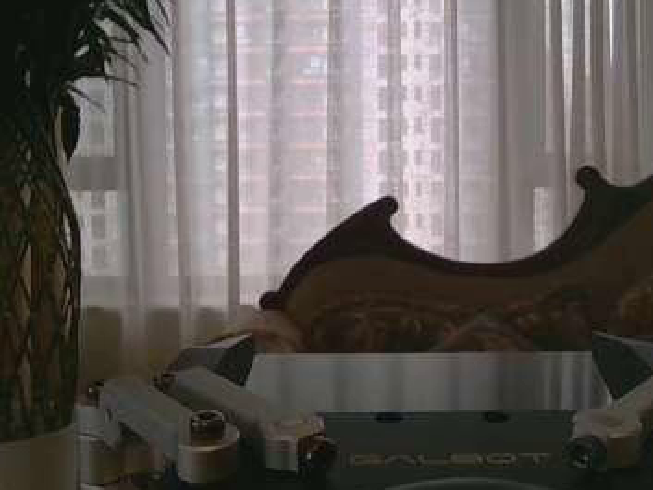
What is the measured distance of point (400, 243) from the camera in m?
1.959

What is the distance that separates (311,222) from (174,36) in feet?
2.615

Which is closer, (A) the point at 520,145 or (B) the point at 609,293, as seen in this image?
(B) the point at 609,293

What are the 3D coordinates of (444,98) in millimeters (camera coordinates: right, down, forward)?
(410, -506, 2468)

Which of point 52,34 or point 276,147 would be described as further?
point 276,147

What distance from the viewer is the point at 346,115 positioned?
249.5cm

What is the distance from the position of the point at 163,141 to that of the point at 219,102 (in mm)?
238

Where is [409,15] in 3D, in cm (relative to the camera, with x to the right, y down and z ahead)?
(28.6, -79.1, 244.3)

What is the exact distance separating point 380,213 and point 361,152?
0.596 metres

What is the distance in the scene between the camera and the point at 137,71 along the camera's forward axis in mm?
2516

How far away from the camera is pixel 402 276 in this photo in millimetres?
1913

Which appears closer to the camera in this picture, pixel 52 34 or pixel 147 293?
pixel 52 34

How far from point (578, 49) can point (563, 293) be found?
107.4cm

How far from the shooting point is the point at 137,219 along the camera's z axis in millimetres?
2603

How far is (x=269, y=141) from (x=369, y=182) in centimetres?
37.2

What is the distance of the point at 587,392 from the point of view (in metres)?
0.565

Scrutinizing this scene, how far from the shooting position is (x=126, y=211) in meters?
2.603

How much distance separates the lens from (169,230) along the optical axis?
2.597 m

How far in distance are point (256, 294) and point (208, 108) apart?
666mm

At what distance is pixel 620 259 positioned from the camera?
1872 mm

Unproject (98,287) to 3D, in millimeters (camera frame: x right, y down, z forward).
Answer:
(-795, 144, 2658)
